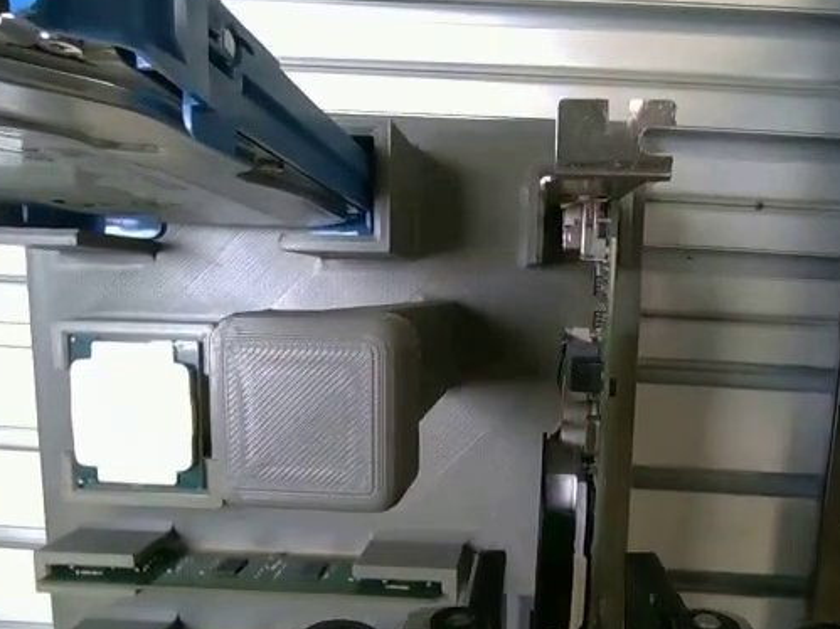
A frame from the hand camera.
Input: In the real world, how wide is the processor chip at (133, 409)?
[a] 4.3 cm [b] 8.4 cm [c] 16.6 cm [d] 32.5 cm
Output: a
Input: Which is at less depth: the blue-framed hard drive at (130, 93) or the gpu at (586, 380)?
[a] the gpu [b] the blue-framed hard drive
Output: b
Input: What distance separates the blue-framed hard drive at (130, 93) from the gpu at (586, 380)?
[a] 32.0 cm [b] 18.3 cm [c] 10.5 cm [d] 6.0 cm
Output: c
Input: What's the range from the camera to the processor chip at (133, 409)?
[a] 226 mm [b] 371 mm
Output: a
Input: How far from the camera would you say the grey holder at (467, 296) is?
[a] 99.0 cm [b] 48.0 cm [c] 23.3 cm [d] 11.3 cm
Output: c
